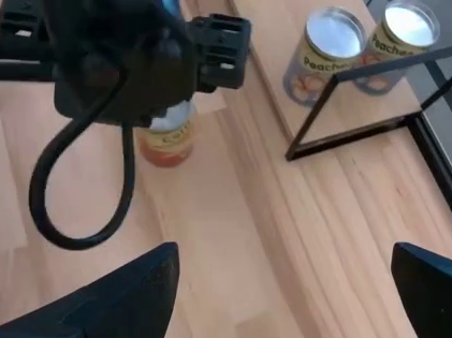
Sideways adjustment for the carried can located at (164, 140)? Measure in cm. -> 11.0 cm to the left
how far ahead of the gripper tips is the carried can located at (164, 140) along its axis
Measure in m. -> 0.276 m
